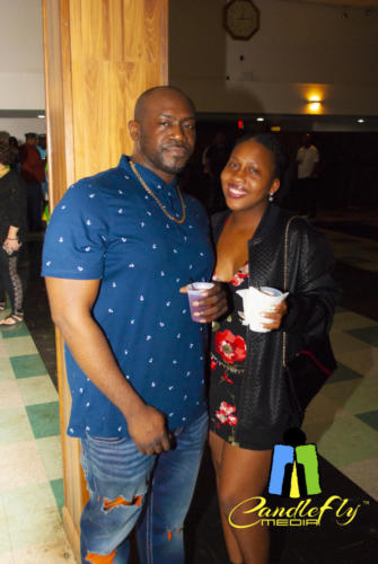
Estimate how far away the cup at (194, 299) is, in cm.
153.0
